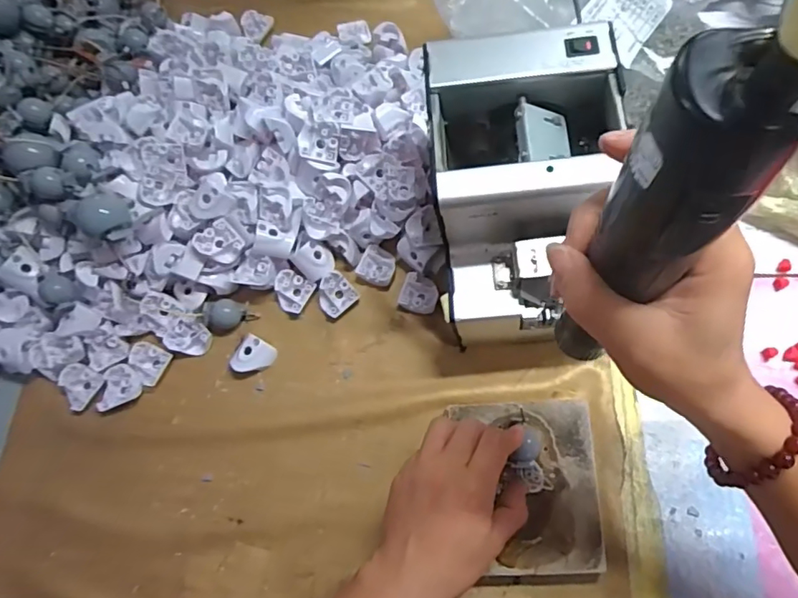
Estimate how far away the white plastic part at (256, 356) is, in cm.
45.0
